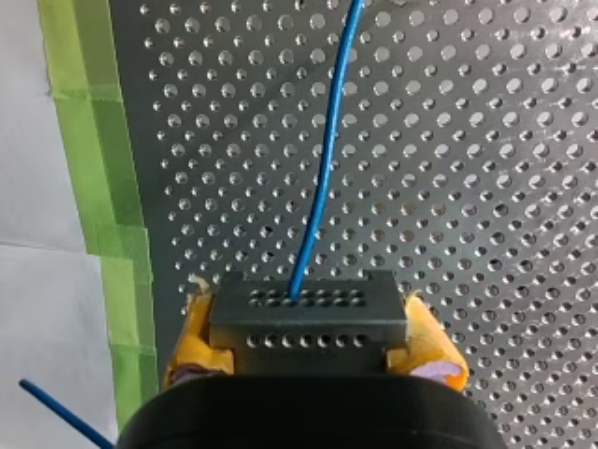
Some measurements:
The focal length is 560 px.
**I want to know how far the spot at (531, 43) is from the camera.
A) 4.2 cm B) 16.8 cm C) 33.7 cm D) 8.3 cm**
C) 33.7 cm

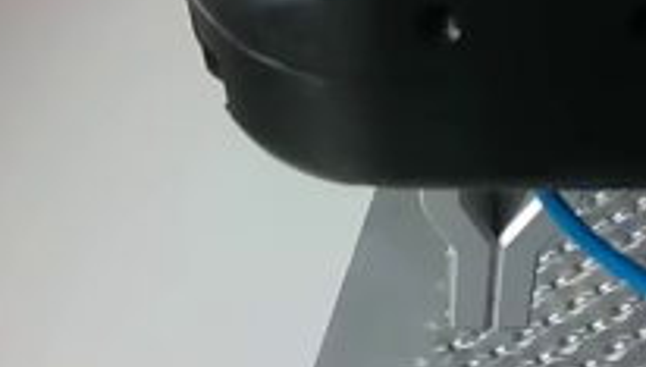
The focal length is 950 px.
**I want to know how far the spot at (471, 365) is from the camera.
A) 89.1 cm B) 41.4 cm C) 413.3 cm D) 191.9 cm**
B) 41.4 cm

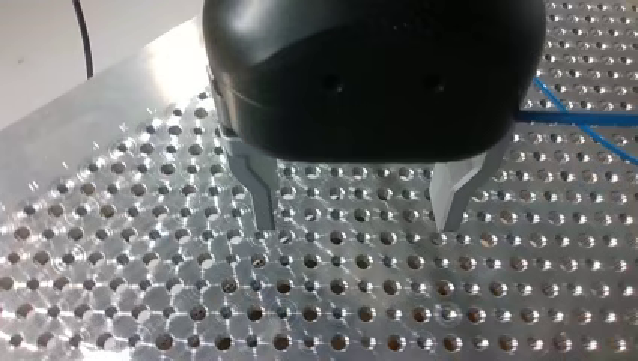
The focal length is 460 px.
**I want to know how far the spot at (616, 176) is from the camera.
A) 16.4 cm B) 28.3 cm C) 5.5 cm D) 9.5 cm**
B) 28.3 cm

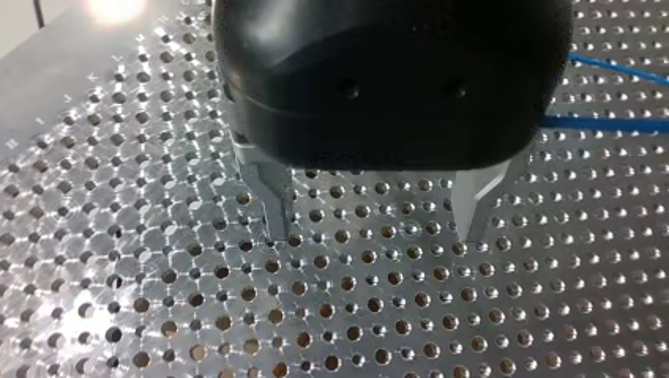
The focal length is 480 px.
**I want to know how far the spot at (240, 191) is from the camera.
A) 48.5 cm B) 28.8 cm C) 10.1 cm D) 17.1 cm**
B) 28.8 cm

